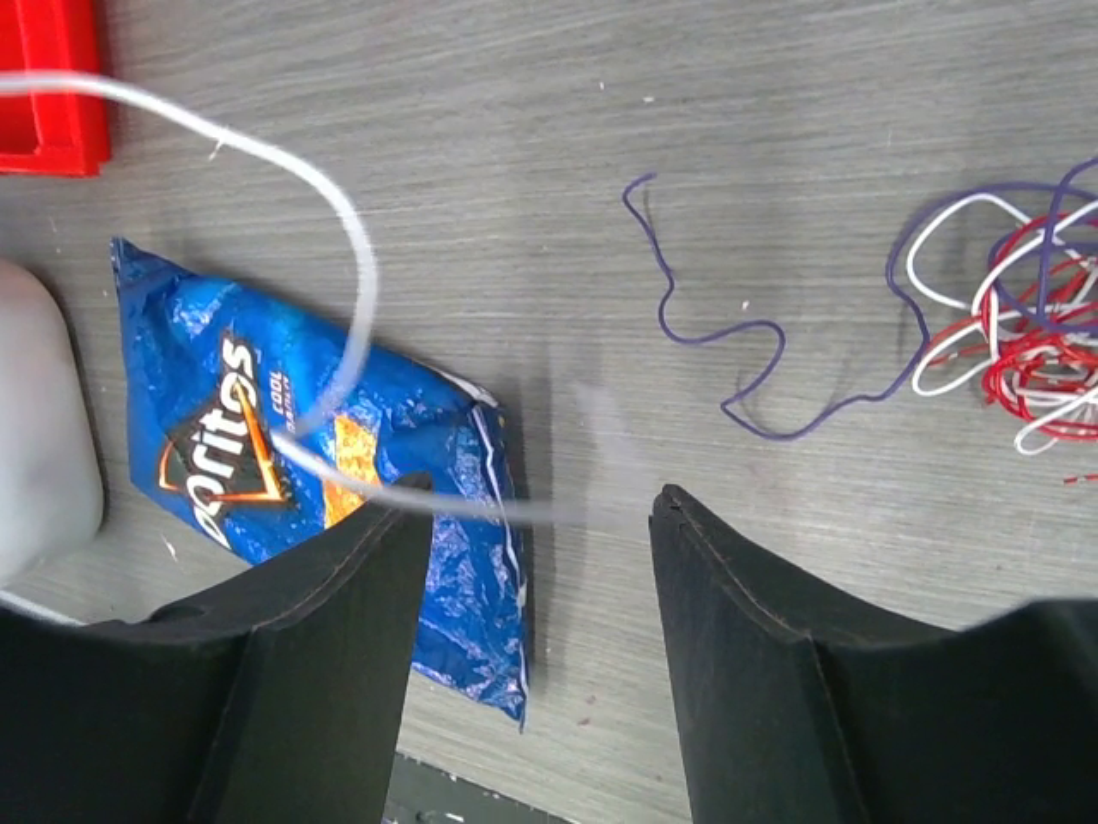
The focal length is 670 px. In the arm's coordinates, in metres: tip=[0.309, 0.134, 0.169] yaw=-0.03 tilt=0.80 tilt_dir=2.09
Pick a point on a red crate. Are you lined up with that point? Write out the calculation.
Red crate: pixel (52, 133)
Going straight down, the gripper lands at: (716, 387)
Error right in the image ≈ -0.377 m
Error up in the image ≈ 0.122 m
Image right, in the arm's axes = (cos(yaw), sin(yaw)) = (cos(-0.03), sin(-0.03)) = (1.000, -0.030)
Image up, in the arm's axes = (-sin(yaw), cos(yaw)) = (0.030, 1.000)
Move = error right × image right + error up × image up = -0.377 × (1.000, -0.030) + 0.122 × (0.030, 1.000) = (-0.373, 0.133) m
Target = tip + move = (0.309, 0.134) + (-0.373, 0.133) = (-0.064, 0.267) m
Distance to move = √((-0.373)² + 0.133²) = 0.396 m
Lined up (within 0.02 m)? 0.396 ≥ 0.02, so no
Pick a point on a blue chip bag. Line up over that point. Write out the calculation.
Blue chip bag: pixel (227, 361)
Going straight down, the gripper lands at: (716, 387)
Error right in the image ≈ -0.272 m
Error up in the image ≈ -0.005 m, ignoring height (the point only appears above the landing spot because of the viewpoint)
Image right, in the arm's axes = (cos(yaw), sin(yaw)) = (cos(-0.03), sin(-0.03)) = (1.000, -0.030)
Image up, in the arm's axes = (-sin(yaw), cos(yaw)) = (0.030, 1.000)
Move = error right × image right + error up × image up = -0.272 × (1.000, -0.030) + (-0.005) × (0.030, 1.000) = (-0.272, 0.003) m
Target = tip + move = (0.309, 0.134) + (-0.272, 0.003) = (0.037, 0.137) m
Distance to move = √((-0.272)² + 0.003²) = 0.272 m
Lined up before moving (within 0.02 m)? 0.272 ≥ 0.02, so no
